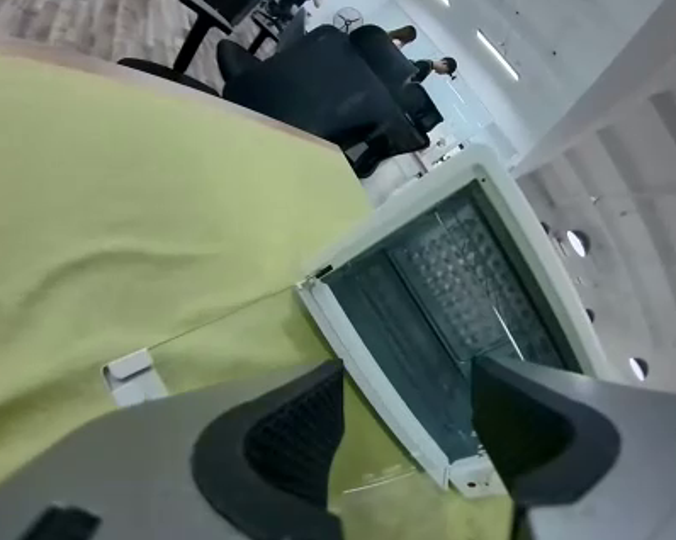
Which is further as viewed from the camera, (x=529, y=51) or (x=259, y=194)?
(x=529, y=51)

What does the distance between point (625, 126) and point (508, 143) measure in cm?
228.0

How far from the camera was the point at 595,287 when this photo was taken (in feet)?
12.903

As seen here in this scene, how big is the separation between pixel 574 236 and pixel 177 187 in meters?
4.597

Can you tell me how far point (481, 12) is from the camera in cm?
278.8

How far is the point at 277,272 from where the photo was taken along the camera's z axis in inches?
12.40

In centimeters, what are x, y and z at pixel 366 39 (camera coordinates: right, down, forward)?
(6.3, -96.8, 83.7)

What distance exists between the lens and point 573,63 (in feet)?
6.243

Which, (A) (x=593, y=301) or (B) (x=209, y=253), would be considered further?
(A) (x=593, y=301)

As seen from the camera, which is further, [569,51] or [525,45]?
[525,45]

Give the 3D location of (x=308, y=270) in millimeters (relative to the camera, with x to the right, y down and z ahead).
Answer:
(-35, 1, 308)

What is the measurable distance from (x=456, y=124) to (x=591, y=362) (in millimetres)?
5282

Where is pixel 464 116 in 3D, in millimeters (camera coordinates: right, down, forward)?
(2343, -2991, 3991)

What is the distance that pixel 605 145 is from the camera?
7.212 feet

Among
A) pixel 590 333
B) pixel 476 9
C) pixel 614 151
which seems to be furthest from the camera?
pixel 476 9

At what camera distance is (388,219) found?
244 millimetres

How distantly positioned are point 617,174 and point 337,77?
4475mm

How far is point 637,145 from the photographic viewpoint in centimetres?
161.4

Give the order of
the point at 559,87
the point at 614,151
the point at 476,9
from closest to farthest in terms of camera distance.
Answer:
the point at 614,151 < the point at 559,87 < the point at 476,9

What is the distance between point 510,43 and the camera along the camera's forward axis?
9.029 feet

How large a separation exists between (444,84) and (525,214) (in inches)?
216.36

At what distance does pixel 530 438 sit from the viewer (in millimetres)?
63

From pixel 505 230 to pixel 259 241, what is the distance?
0.275 metres
